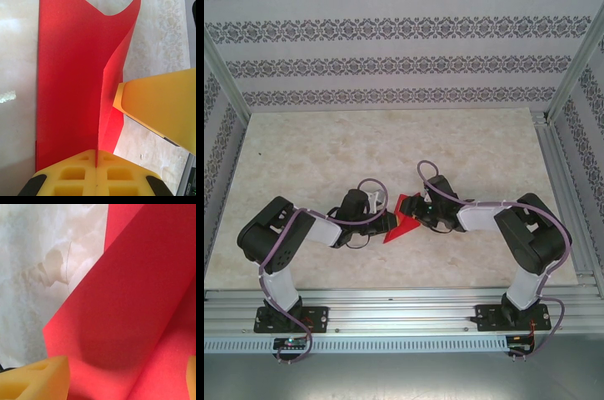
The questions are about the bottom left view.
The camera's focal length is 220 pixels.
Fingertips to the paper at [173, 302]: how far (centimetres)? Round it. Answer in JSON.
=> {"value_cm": 3}
